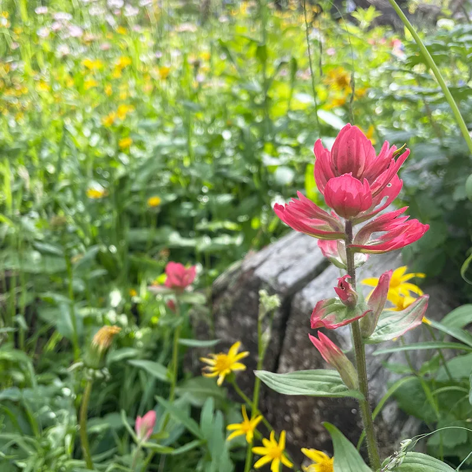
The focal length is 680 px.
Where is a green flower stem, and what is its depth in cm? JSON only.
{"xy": [174, 361], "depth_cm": 55.8}
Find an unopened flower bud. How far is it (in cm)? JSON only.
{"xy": [346, 291], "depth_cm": 33.0}
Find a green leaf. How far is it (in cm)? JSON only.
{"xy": [308, 383], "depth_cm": 35.1}
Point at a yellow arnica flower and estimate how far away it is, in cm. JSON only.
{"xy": [398, 284], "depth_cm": 45.6}
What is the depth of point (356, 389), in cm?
34.8
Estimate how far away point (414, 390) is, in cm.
47.2
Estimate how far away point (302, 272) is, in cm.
61.2
